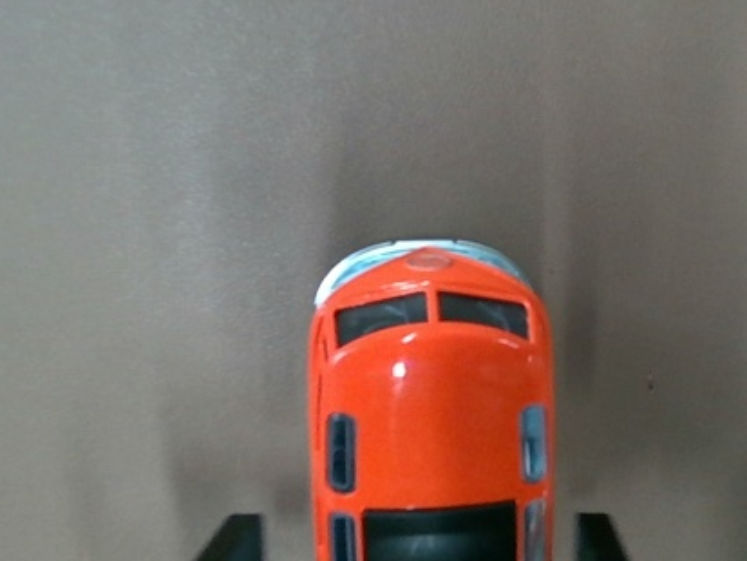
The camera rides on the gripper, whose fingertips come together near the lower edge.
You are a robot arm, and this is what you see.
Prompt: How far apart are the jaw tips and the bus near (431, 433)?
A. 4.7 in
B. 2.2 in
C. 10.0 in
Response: B

